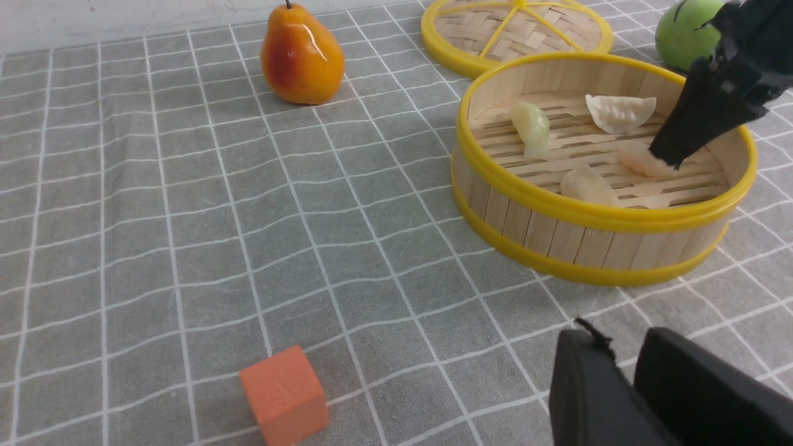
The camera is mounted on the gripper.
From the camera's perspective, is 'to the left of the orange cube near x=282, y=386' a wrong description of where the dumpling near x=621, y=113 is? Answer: Yes.
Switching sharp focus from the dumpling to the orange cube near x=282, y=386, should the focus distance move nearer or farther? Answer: Nearer.
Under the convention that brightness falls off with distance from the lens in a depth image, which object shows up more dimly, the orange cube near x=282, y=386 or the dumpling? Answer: The dumpling.
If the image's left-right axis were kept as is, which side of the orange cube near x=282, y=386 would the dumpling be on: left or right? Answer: Right.
